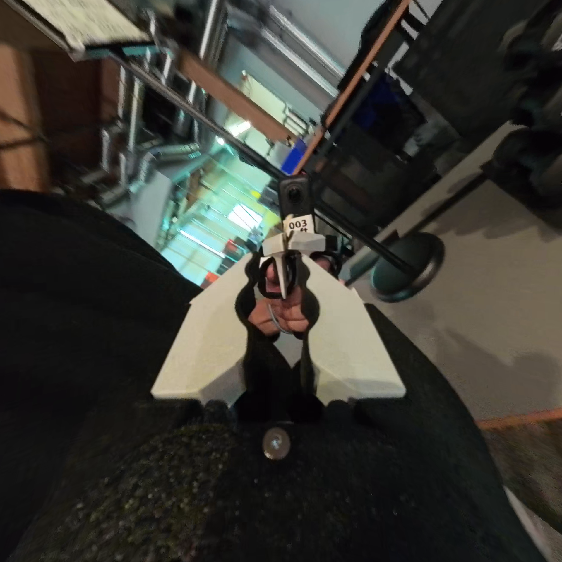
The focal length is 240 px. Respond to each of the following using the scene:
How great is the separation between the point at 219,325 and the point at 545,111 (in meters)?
0.570

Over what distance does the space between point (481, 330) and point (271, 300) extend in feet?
1.434

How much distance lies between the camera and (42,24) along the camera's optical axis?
1.335ft

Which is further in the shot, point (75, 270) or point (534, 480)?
point (534, 480)

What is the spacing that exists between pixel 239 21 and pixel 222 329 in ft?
14.016

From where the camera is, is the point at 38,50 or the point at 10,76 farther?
the point at 38,50

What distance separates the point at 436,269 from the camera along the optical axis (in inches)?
24.85

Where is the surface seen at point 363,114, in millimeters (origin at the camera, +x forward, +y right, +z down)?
(1874, 655, -1323)

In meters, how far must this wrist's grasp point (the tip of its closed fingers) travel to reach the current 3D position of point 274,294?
0.095

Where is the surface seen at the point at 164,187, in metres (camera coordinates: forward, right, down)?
(3.459, -1.703, -1.372)

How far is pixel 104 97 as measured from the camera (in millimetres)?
2788

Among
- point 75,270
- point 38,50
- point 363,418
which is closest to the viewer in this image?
point 363,418

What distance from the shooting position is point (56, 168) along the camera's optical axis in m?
2.516

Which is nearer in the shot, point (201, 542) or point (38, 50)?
point (201, 542)

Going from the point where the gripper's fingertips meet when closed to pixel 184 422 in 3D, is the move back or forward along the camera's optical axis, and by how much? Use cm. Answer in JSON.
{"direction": "back", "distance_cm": 9.4}

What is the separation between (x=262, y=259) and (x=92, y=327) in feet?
0.520

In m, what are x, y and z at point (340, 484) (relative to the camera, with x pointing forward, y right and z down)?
(0.044, 0.011, 0.038)

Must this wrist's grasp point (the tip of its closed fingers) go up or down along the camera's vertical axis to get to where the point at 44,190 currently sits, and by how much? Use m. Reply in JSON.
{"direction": "up", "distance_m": 0.922}

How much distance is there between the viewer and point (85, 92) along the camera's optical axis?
8.367ft

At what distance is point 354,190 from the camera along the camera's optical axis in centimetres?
133.6

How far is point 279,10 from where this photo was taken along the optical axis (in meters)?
3.368

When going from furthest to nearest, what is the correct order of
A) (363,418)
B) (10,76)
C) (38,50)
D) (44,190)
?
1. (44,190)
2. (38,50)
3. (10,76)
4. (363,418)

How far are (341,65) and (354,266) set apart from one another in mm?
4154

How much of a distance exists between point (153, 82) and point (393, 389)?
2.422ft

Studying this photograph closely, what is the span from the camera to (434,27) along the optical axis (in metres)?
0.911

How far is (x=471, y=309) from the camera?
0.500 meters

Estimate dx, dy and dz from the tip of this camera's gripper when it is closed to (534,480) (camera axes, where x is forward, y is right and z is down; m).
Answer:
(0.610, 0.820, 0.659)
